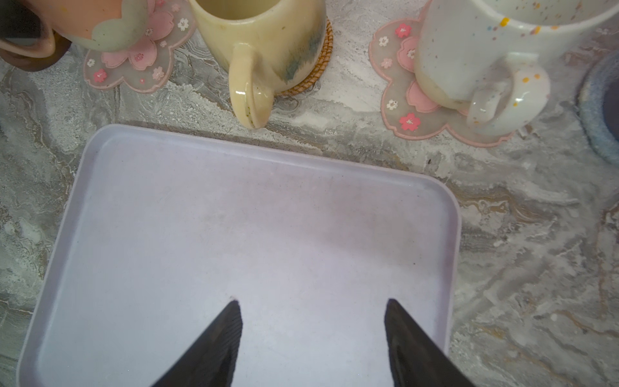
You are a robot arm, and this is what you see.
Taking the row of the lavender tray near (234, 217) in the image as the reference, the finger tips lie below it.
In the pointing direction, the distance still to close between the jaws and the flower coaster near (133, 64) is 0.229 m.
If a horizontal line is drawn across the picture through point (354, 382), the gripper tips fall above it.
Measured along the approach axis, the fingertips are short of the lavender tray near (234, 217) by 0.118 m.
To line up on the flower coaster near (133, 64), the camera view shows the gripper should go up.
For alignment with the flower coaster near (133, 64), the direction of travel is left.
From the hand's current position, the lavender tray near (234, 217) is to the left.
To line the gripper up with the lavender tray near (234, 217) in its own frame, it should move 0.076 m to the left and 0.031 m down.
